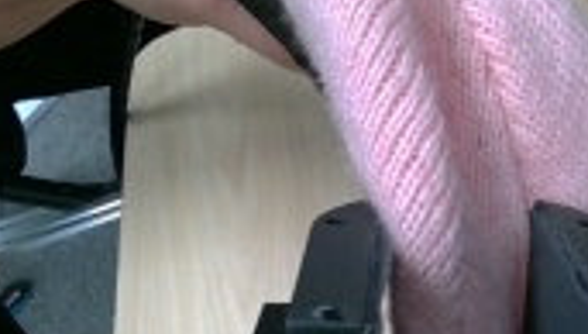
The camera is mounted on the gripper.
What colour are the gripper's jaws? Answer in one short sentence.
The gripper's jaws are black.
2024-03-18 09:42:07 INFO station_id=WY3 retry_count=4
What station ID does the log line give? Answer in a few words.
Station ID WY3
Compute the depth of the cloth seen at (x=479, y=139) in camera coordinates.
4.8 in
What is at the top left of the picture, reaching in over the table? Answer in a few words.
Part of a person's arm
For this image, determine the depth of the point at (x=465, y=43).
4.9 in
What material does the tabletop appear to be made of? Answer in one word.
Wood
